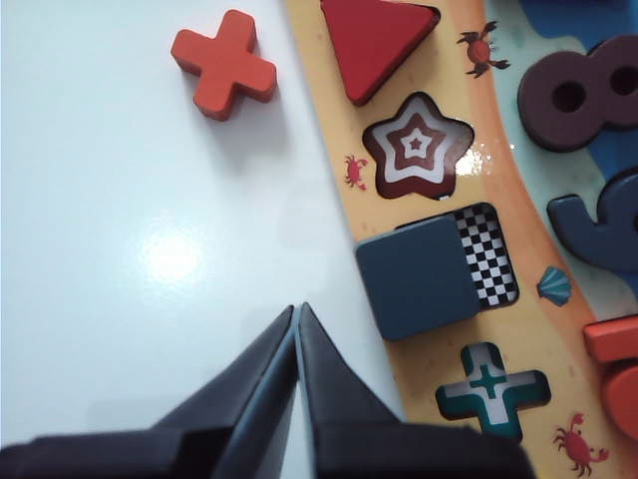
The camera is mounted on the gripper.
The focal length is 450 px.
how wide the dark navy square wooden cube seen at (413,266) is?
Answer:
Probably around 3.2 centimetres.
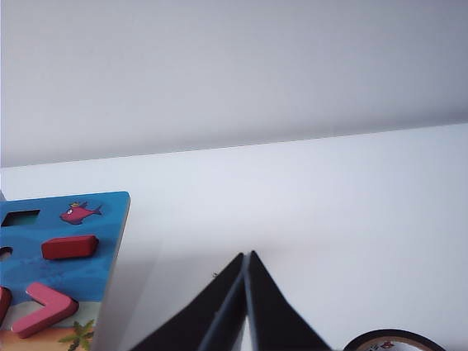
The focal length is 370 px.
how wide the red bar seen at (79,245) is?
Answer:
Probably around 1.4 centimetres.
